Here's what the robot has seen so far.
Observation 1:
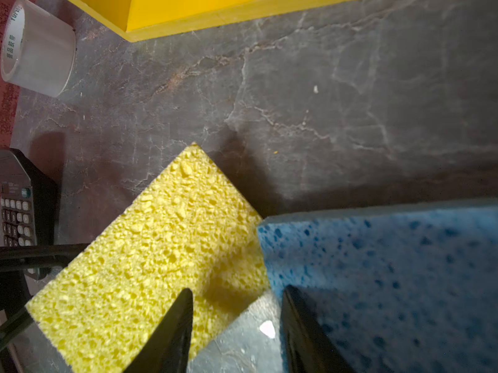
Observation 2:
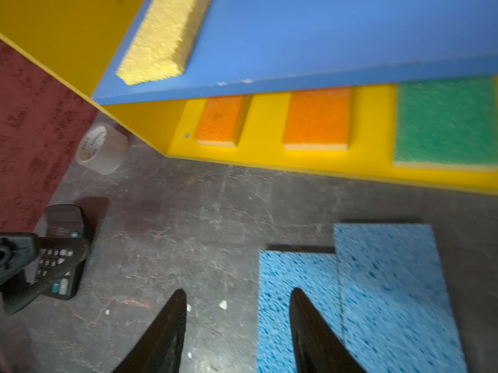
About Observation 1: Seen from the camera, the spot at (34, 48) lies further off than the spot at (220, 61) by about 71 mm.
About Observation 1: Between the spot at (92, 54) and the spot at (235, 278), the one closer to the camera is the spot at (235, 278).
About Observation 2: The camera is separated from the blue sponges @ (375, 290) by 189 mm.
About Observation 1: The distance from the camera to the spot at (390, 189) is 94 mm.
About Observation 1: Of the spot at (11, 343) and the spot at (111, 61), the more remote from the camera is the spot at (11, 343).
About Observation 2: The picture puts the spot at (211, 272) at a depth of 258 mm.
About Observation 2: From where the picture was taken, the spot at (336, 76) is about 122 mm away.
